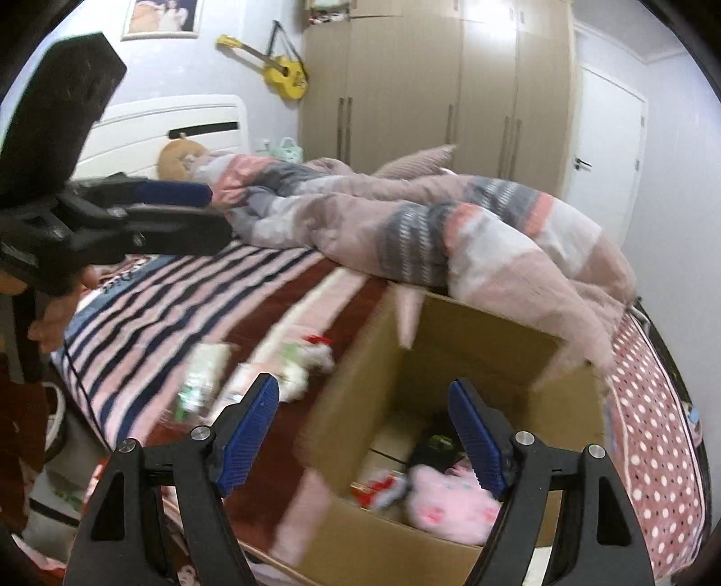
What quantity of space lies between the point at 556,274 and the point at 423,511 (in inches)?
13.89

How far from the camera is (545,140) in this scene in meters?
1.366

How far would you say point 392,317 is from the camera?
0.212 metres

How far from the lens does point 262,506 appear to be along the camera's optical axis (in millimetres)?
223

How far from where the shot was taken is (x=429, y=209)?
50.6 centimetres

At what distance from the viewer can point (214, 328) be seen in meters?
0.444

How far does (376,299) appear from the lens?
1.738ft

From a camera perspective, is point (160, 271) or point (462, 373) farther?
point (160, 271)

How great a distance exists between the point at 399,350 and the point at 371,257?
355mm

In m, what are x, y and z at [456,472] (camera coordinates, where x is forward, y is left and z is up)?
(0.209, -0.087, -0.149)

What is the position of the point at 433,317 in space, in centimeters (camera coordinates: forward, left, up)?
(22.3, -6.0, -0.8)

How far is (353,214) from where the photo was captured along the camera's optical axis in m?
0.643

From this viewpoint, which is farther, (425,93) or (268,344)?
(425,93)

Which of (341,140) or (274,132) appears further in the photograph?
(341,140)

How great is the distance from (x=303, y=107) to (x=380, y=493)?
254.7cm

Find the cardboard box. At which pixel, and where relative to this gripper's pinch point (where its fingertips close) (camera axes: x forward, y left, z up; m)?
(361, 361), offset (0.039, 0.000, 0.004)

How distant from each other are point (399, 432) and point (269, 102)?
224.8cm

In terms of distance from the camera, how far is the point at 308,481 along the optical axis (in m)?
0.251

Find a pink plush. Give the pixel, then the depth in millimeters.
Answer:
(451, 501), 169 millimeters
